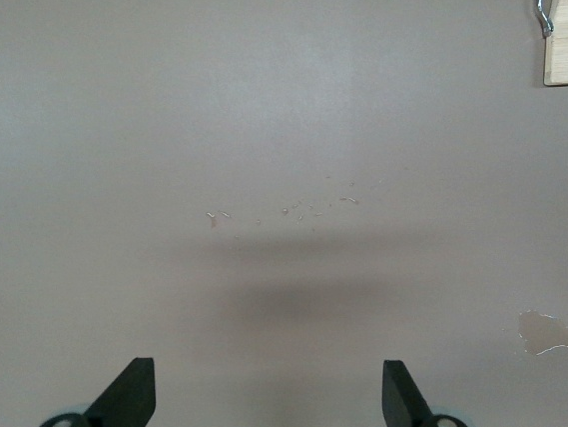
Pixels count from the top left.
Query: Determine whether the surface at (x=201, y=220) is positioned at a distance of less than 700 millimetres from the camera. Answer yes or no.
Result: yes
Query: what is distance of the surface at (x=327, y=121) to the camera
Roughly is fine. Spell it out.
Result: five hundred twenty-seven millimetres
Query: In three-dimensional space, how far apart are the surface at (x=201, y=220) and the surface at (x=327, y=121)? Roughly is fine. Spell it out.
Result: two hundred twenty-seven millimetres
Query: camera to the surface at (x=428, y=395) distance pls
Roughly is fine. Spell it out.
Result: five hundred eighty-two millimetres
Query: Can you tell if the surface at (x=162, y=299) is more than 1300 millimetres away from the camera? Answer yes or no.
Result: no
